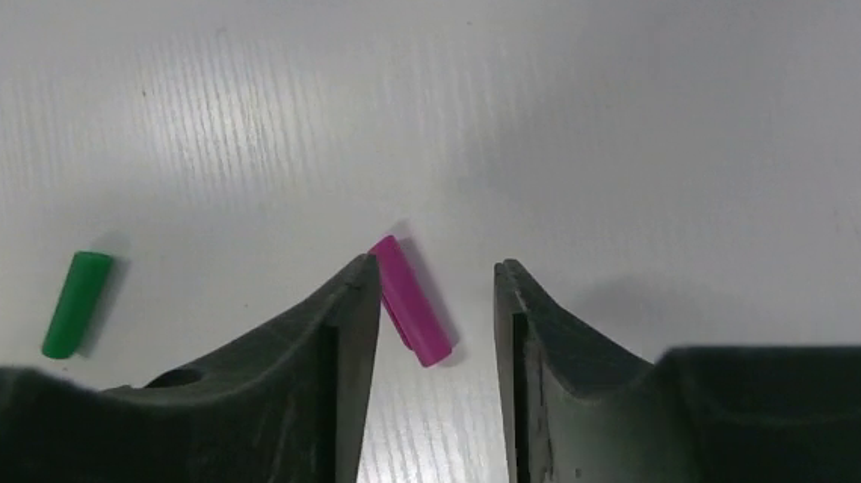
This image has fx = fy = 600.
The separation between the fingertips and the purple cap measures 4.3cm.
